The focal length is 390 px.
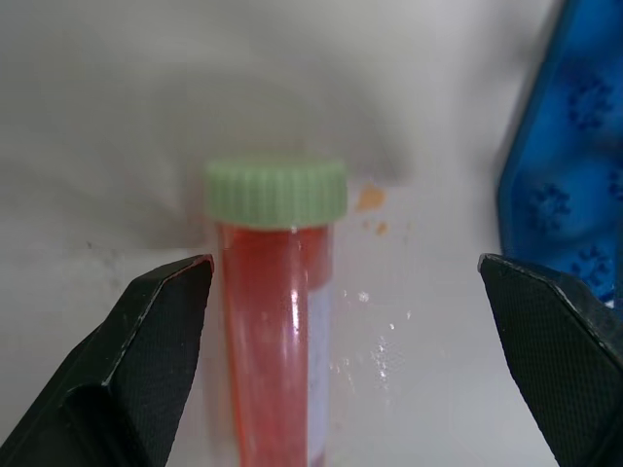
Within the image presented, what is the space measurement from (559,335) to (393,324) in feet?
0.224

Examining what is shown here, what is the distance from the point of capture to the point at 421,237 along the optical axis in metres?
0.127

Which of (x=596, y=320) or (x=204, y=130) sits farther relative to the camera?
(x=204, y=130)

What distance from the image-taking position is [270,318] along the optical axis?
0.095 m

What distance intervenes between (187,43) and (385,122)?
0.184 feet

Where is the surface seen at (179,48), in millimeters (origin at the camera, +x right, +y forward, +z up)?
(-31, 89, 44)

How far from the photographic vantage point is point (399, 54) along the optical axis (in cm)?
10.5

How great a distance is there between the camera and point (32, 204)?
9.1 cm

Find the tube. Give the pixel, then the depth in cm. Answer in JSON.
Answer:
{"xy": [278, 321], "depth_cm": 9.5}

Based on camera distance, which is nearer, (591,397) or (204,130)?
(591,397)

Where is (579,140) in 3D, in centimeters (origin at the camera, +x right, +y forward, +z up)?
(8.8, 12.5, 3.2)

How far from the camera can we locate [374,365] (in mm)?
137

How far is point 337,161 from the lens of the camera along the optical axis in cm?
10.8

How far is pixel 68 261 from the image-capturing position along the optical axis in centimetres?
9.7

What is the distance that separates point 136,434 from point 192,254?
0.052 meters

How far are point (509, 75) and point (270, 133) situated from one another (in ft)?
0.253

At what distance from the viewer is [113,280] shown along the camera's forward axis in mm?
102
